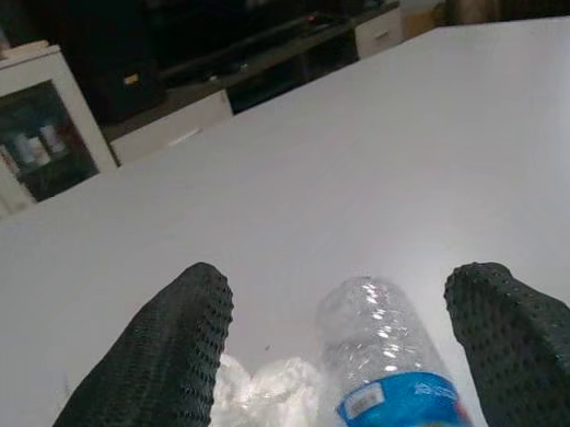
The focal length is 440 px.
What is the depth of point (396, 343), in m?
0.186
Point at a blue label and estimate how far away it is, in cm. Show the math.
Position in the image: (403, 402)
Endpoints: (348, 426), (455, 390)
Size in pixels = sqrt((455 - 348)**2 + (426 - 390)**2) = 113 px
True size ~ 4.1 cm
Depth = focal length * true size / size in pixels = 440 * 4.1 / 113 = 16.0 cm
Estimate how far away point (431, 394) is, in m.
0.155
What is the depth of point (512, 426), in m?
0.075
